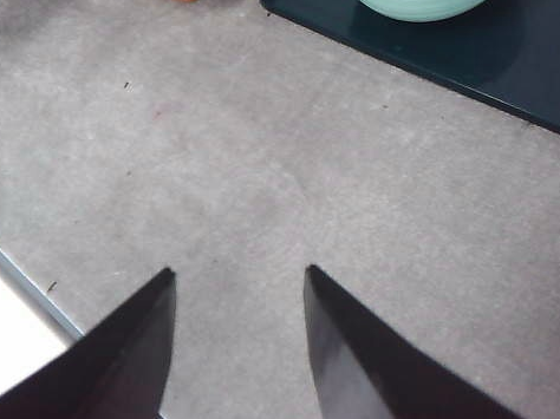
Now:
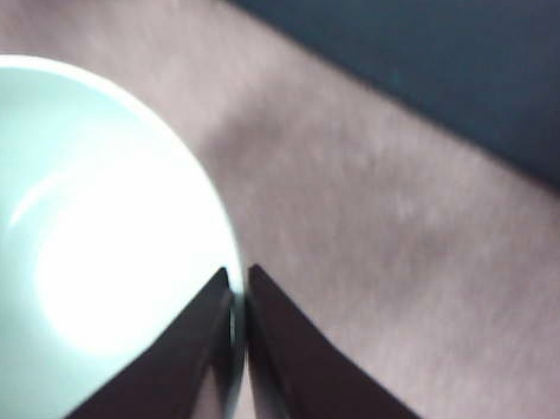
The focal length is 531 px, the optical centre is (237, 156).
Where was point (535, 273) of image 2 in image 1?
[504, 170]
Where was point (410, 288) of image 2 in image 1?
[412, 188]
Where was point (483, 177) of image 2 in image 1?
[464, 110]
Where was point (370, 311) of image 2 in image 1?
[382, 205]
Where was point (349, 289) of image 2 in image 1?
[367, 192]
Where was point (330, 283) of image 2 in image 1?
[353, 189]
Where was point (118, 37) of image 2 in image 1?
[203, 44]
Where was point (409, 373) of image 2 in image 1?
[412, 245]
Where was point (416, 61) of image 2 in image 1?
[413, 39]
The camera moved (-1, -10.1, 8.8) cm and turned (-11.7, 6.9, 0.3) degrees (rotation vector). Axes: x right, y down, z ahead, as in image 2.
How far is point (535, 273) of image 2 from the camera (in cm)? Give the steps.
In image 1: (504, 170)
Lens distortion: small
Corrected for the turn = (504, 170) rotated by (11.7, -6.9, -0.3) degrees = (431, 61)
Disparity in y = 61 - 273 = -212 px
Pixels from centre = 61 - 156 = -95 px
Depth = (focal length · move down - pixels from centre · move ahead) / disparity = (531 · (-10.1) - (-95) · 8.8) / (-212) = (-5363.1 - (-836)) / (-212) = -4527.1 / (-212) = 21.4 cm
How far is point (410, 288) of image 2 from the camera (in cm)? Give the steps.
In image 1: (412, 188)
Lens distortion: small
Corrected for the turn = (412, 188) rotated by (11.7, -6.9, -0.3) degrees = (344, 79)
Disparity in y = 79 - 288 = -209 px
Pixels from centre = 79 - 156 = -77 px
Depth = (focal length · move down - pixels from centre · move ahead) / disparity = (531 · (-10.1) - (-77) · 8.8) / (-209) = (-5363.1 - (-677.6)) / (-209) = -4685.5 / (-209) = 22.4 cm
